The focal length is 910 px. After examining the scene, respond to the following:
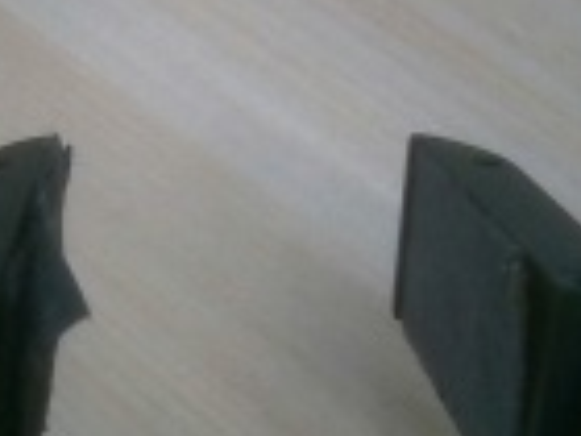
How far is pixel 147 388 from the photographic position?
140 millimetres

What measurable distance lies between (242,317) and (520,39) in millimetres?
64

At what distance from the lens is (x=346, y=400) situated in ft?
0.449

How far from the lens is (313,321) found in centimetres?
14.1

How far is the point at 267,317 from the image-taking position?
142 mm

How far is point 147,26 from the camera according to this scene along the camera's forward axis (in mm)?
161

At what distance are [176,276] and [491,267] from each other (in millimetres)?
70

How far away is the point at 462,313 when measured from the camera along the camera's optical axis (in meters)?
0.092

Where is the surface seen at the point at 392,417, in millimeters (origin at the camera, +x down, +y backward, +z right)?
(28, -136, 14)

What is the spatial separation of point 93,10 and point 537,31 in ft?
0.254

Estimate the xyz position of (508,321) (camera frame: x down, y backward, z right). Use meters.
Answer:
(0.009, -0.082, 0.018)

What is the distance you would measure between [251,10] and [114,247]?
4.9cm

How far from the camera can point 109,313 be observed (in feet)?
0.474

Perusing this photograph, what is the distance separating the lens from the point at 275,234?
0.146 meters

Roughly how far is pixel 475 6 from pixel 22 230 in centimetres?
9.9

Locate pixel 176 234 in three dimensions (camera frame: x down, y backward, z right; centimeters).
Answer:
(0.3, -14.8, -1.9)

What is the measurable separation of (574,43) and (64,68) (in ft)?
0.285

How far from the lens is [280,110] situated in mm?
153
